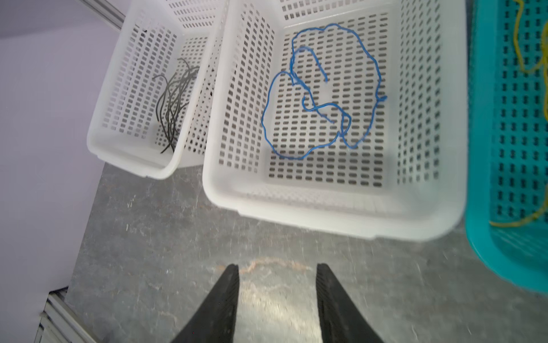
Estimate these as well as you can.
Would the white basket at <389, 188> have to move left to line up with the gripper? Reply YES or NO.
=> YES
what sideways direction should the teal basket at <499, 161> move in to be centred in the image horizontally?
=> left
